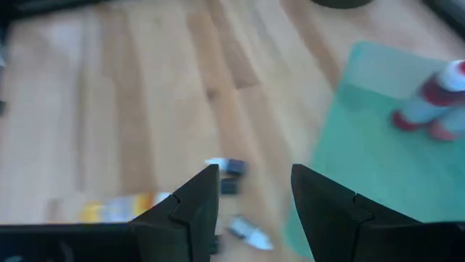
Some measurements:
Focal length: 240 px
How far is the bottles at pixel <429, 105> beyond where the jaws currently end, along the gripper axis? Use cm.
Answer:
15.0
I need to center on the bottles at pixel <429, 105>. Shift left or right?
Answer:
right
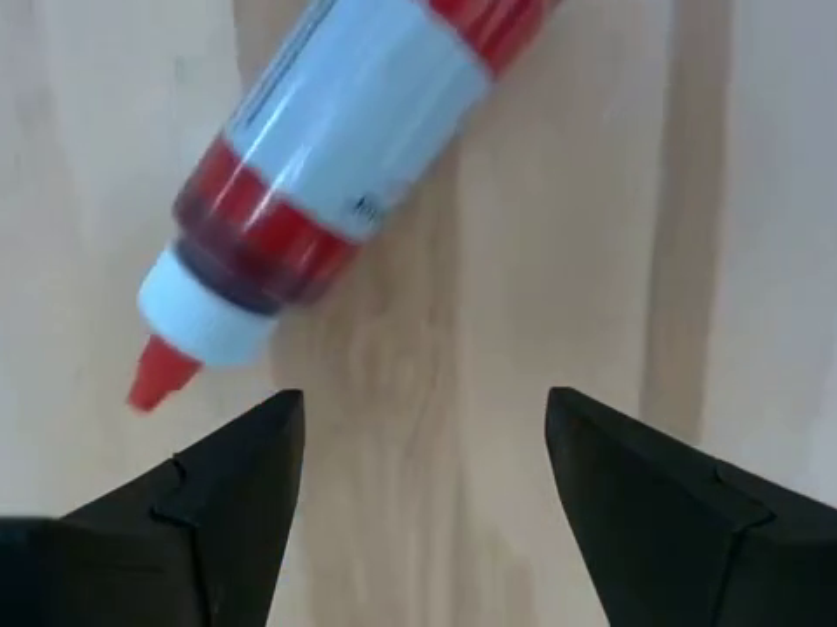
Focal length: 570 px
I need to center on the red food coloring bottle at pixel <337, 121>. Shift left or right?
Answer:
left
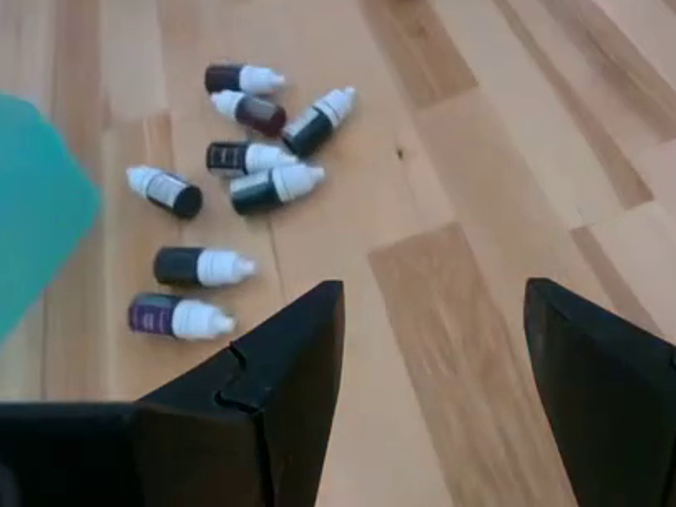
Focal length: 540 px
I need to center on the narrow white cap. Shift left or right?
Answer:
left
